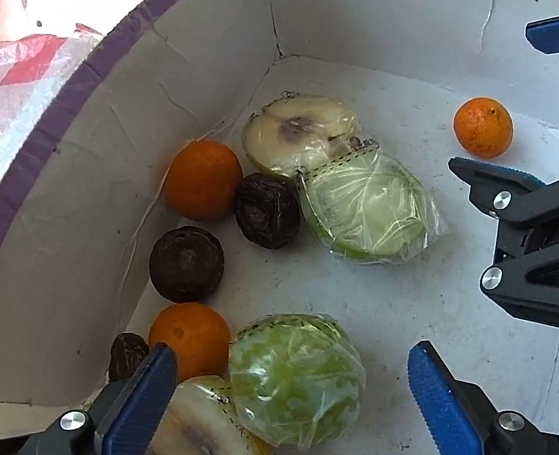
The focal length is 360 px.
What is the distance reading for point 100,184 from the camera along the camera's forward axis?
0.504ft

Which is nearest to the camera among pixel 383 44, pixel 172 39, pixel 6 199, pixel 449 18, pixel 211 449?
pixel 6 199

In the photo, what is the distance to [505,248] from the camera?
9.2 cm

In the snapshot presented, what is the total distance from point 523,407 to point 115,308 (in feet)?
0.744

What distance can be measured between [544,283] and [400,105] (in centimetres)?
17.9

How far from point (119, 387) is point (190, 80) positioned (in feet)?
0.544

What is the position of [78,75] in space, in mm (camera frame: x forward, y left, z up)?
(126, 85, 65)

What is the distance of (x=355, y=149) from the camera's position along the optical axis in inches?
6.90

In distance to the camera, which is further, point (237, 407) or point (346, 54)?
point (346, 54)

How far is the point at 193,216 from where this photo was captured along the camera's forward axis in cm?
19.5

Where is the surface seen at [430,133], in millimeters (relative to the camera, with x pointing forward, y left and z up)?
(216, -98, 63)

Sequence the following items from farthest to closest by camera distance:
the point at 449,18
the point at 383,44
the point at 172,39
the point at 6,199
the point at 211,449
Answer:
the point at 383,44
the point at 449,18
the point at 172,39
the point at 211,449
the point at 6,199

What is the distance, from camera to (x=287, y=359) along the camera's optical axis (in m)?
0.121

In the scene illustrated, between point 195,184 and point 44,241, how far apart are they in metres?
0.084

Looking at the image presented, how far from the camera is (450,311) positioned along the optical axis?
0.552 feet

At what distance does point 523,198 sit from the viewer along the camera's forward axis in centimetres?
9.0

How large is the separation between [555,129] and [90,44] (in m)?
0.298

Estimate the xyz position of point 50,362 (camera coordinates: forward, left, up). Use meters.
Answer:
(0.138, 0.110, -0.062)

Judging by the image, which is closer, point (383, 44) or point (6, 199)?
point (6, 199)

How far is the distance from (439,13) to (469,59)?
1.54 inches

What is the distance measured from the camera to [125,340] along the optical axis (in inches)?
6.50

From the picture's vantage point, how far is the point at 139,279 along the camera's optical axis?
196 millimetres

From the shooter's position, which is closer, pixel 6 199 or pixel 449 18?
pixel 6 199
